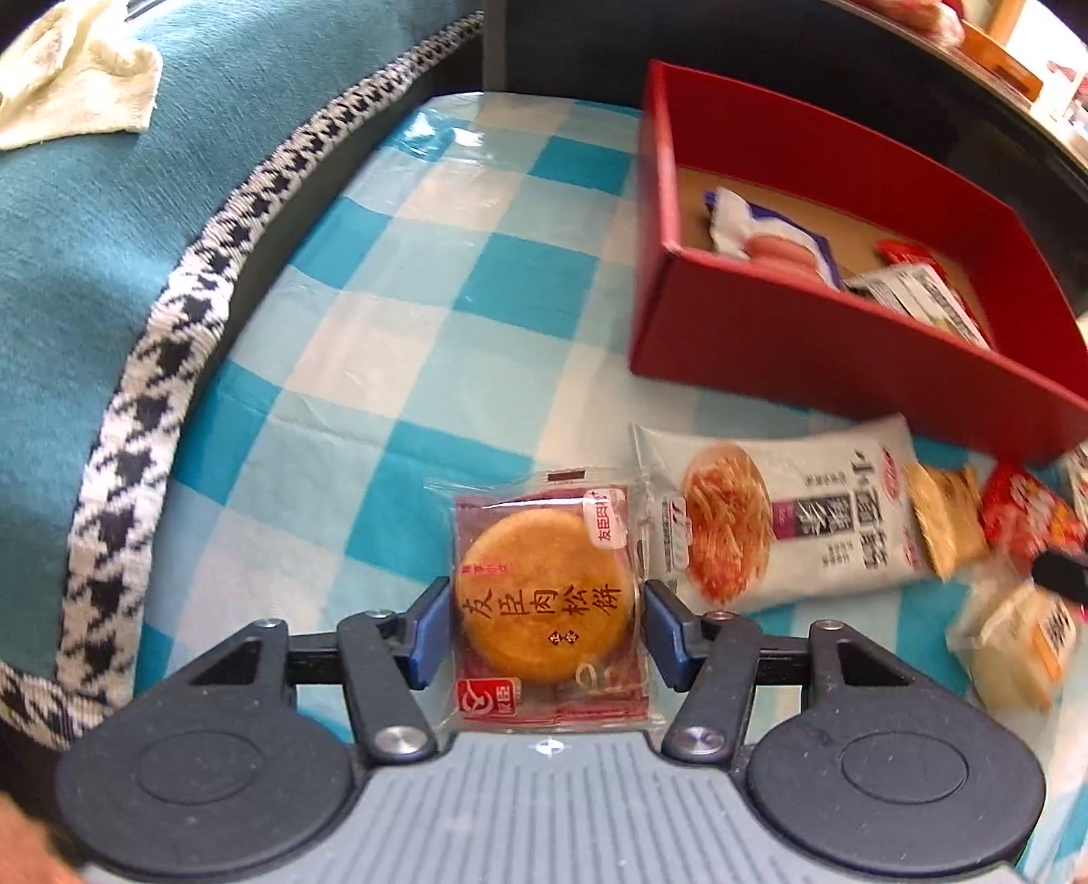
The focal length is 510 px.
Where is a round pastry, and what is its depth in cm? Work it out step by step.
Location: (545, 602)
Endpoints: (524, 510), (567, 680)
Apparent span = √((567 − 524)² + (680 − 510)²) = 175 px
Real span ≈ 4.8 cm
Depth = focal length × real span / apparent span = 510 × 4.8 / 175 = 14.0 cm
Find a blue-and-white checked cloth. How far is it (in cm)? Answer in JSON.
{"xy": [443, 330], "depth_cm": 20.1}
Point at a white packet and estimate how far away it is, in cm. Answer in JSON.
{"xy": [761, 523], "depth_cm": 15.7}
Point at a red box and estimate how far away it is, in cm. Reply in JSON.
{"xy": [723, 324], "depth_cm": 16.1}
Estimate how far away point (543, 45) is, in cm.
25.5
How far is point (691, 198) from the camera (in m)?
0.25
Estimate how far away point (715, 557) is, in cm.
15.4
